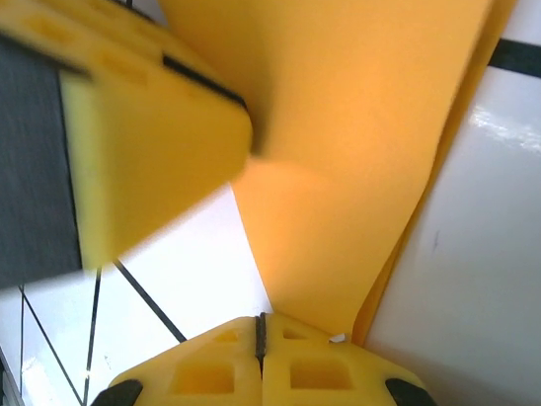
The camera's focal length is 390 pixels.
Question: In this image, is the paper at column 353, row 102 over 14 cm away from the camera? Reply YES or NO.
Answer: NO.

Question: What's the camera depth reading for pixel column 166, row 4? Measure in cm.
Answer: Approx. 10.1 cm.

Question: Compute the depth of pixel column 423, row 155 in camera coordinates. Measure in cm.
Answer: Approx. 6.4 cm.

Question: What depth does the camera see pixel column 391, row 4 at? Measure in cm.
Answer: Approx. 6.2 cm.

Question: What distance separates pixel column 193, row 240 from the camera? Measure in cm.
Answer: Approx. 11.3 cm.

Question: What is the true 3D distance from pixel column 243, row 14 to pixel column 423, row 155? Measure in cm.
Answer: Approx. 4.9 cm.

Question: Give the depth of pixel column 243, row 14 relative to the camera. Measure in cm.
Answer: Approx. 8.3 cm.

